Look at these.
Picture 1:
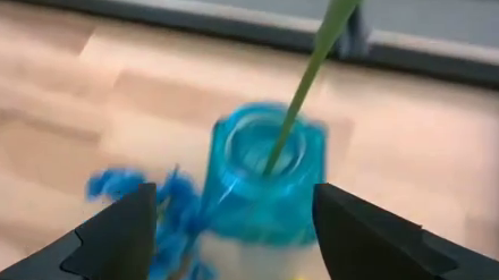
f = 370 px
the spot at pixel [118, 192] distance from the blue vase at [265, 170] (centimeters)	10.8
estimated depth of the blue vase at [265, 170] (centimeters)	17.3
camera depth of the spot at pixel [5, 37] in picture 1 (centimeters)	38.3
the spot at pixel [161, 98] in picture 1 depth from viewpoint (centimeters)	33.4
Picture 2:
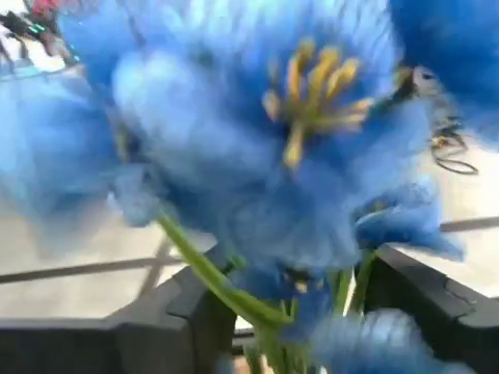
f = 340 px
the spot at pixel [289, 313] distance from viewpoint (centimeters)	8.5
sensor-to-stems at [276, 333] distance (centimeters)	8.4
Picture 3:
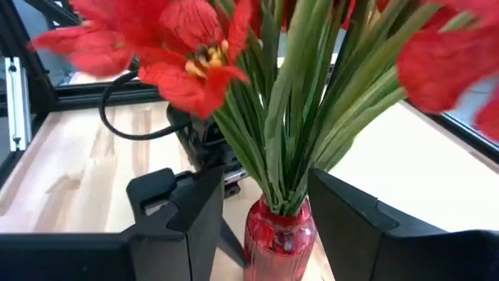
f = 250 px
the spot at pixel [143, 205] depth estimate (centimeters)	19.9
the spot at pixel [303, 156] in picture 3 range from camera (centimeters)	12.4
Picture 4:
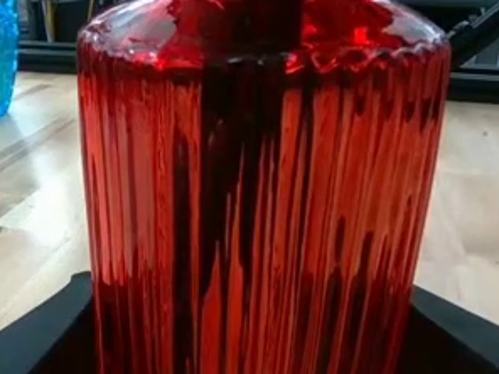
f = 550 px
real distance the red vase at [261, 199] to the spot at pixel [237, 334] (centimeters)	1.9
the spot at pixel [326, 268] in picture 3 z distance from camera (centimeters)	26.6
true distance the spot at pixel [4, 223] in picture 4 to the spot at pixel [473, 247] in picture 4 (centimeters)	22.1
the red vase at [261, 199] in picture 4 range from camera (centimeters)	6.6
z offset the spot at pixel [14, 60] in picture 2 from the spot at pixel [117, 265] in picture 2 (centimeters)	113.6
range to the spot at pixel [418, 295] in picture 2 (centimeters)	6.7
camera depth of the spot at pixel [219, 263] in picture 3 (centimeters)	26.7
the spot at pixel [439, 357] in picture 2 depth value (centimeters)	6.1
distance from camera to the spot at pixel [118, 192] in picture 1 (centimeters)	22.8
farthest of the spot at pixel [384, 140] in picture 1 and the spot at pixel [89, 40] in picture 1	spot at pixel [89, 40] in picture 1
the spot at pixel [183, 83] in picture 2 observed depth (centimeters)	6.9
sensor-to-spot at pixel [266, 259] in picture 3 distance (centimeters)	16.6
